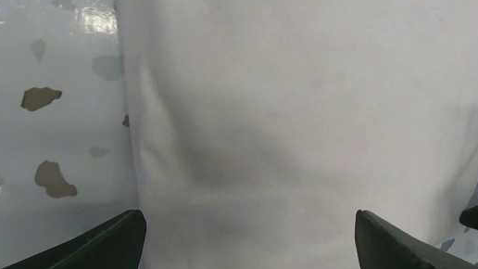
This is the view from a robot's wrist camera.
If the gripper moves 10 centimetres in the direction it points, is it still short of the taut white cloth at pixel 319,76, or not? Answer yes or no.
No.
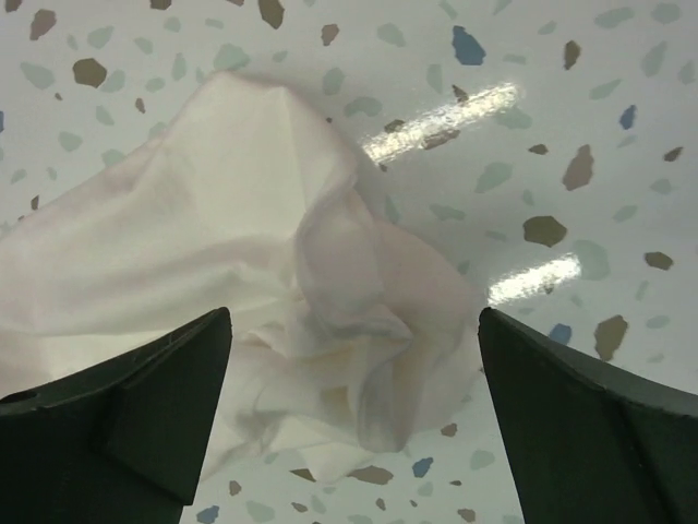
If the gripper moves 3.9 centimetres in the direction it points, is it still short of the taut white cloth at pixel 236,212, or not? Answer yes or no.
Yes.
